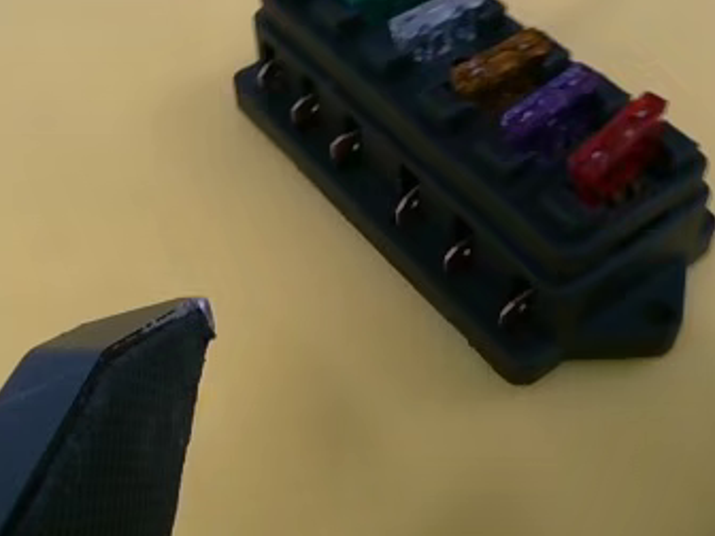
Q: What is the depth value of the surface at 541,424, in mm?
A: About 138 millimetres.
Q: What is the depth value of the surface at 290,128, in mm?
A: About 176 millimetres.
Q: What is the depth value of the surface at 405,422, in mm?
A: About 140 millimetres.
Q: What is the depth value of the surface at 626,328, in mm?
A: About 141 millimetres.
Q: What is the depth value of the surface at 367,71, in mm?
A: About 157 millimetres.
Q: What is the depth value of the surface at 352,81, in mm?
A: About 159 millimetres.
